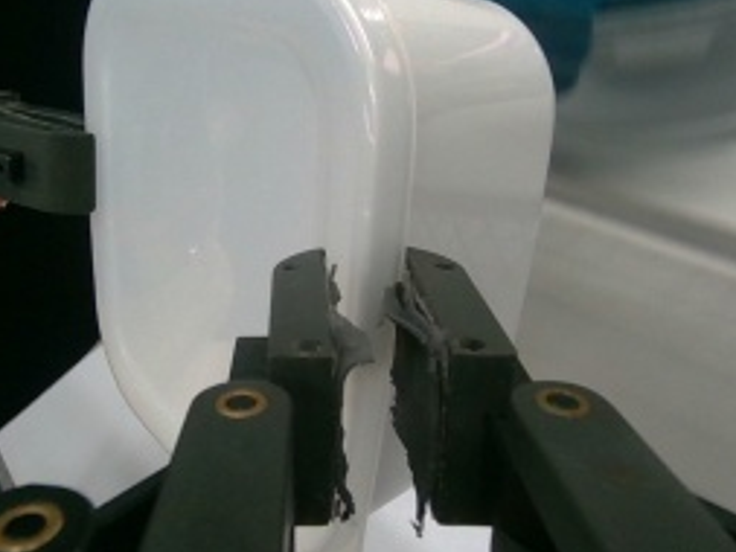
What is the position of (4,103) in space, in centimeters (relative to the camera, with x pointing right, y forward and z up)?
(-12.2, 20.0, 5.8)

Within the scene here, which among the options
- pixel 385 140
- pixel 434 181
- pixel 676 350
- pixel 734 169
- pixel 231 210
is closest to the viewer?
pixel 385 140

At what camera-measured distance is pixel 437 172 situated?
12.9 centimetres

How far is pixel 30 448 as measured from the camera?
50.5 cm

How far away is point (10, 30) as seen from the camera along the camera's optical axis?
935 millimetres

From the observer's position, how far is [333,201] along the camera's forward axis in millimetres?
111

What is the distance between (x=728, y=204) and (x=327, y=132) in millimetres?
389

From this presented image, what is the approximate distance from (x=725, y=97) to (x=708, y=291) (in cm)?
16.8

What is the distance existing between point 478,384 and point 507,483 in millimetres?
11

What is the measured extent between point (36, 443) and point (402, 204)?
1.690ft

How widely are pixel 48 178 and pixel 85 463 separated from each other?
377 mm

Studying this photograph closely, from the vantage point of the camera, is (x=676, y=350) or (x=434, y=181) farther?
(x=676, y=350)

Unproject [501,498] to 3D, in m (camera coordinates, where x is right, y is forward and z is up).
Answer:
(0.015, 0.075, -0.026)

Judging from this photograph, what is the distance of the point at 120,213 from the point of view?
193 mm

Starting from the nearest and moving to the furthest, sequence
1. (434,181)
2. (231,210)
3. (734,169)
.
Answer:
(434,181), (231,210), (734,169)

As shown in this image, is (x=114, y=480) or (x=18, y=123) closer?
(x=18, y=123)

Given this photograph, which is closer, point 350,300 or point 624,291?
point 350,300

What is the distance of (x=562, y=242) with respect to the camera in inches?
17.49

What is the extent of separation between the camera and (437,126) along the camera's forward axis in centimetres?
12.3

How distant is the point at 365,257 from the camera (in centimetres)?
10.5

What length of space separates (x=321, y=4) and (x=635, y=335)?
1.095ft

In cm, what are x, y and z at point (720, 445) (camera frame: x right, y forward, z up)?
(17.4, 33.2, -8.5)

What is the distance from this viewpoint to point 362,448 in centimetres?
10.9
